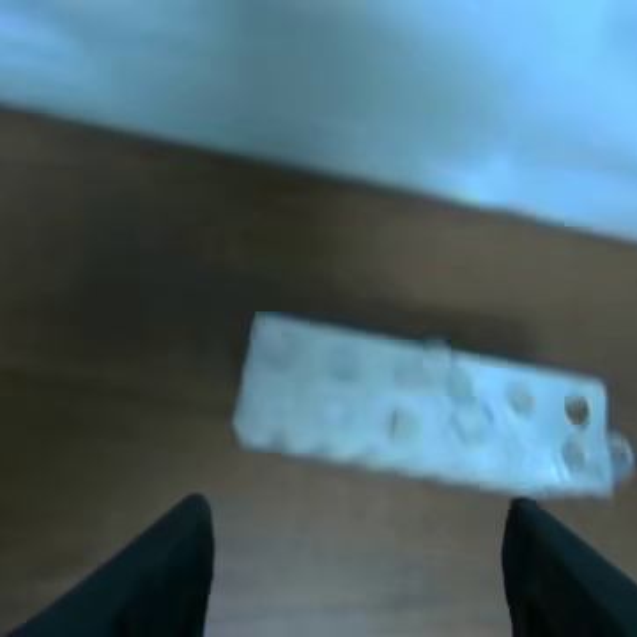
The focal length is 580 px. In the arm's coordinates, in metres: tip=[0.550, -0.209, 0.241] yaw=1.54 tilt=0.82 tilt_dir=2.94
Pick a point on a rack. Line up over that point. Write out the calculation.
Rack: at (418, 422)
Spot straight below the gripper: (278, 522)
Offset right in the image ≈ 0.058 m
Offset up in the image ≈ 0.047 m
Image right, in the arm's axes = (cos(yaw), sin(yaw)) = (cos(1.54), sin(1.54)) = (0.031, 1.000)
Image up, in the arm's axes = (-sin(yaw), cos(yaw)) = (-1.000, 0.031)
Move = offset right × image right + offset up × image up = 0.058 × (0.031, 1.000) + 0.047 × (-1.000, 0.031) = (-0.045, 0.059) m
New position = tip + move = (0.550, -0.209) + (-0.045, 0.059) = (0.505, -0.150) m
Length of the move = √((-0.045)² + 0.059²) = 0.074 m
Lined up already (within 0.02 m)? 0.074 ≥ 0.02, so no
